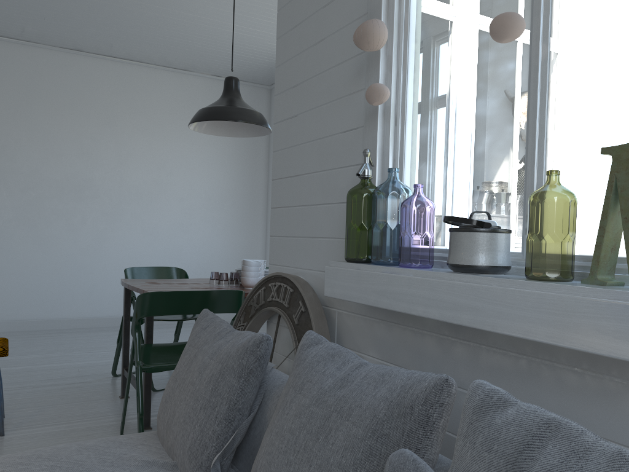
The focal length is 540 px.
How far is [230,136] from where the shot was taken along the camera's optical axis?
180 inches

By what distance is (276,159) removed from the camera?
2.83 m

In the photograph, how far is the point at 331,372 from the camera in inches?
57.0

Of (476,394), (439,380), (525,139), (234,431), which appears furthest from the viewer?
(234,431)

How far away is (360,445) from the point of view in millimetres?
1198

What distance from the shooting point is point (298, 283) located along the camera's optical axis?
7.99 feet

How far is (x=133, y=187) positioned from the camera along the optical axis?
760 cm

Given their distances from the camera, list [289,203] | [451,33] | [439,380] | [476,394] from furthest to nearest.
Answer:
1. [289,203]
2. [451,33]
3. [439,380]
4. [476,394]

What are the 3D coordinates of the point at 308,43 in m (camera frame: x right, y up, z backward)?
(-0.03, 0.95, -2.56)

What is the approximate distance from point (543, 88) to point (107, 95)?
7.01 metres

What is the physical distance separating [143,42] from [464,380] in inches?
255

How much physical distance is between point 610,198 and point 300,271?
1578 millimetres

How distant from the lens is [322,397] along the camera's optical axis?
4.53 feet

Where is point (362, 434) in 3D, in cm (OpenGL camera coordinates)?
(11, -42, -121)

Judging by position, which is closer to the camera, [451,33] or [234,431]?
[234,431]

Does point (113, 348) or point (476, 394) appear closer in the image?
point (476, 394)

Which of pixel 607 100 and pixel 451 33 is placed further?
pixel 451 33

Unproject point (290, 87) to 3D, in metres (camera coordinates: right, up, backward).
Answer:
(-0.12, 0.79, -2.72)

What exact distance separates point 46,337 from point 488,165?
637 cm

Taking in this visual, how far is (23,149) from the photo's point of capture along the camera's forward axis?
6.92m

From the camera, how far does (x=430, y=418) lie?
3.72 ft

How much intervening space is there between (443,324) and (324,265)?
2.53 feet

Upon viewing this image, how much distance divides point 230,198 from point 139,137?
157cm
